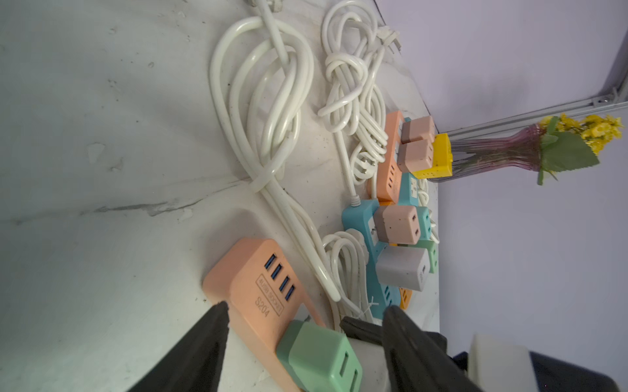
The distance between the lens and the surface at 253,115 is 18.4 cm.
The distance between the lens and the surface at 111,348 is 11.6 cm.
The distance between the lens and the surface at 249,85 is 18.9 cm.
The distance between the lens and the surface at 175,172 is 14.4 cm.
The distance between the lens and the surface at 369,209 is 27.9 cm.
